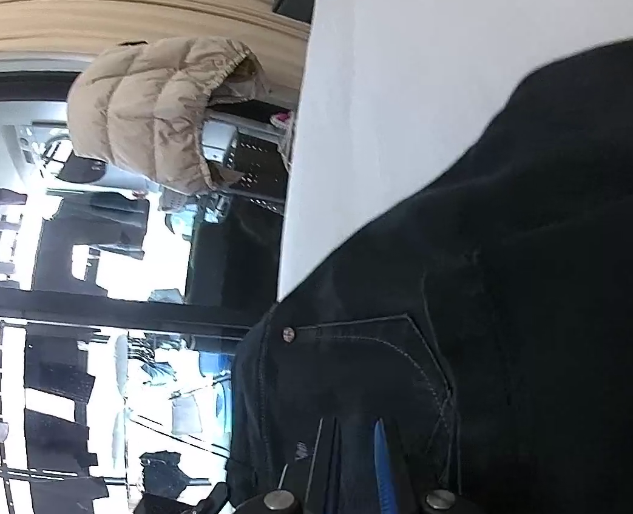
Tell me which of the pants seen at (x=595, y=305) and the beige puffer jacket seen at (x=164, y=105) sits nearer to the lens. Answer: pants
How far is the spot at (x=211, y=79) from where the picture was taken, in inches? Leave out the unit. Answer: 43.0
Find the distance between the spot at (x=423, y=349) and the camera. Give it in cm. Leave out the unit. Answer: 14.8
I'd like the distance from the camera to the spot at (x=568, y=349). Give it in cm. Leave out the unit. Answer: 9.0
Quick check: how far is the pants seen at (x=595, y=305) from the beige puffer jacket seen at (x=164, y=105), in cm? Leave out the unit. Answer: 120.6
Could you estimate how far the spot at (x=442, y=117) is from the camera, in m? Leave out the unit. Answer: 0.190
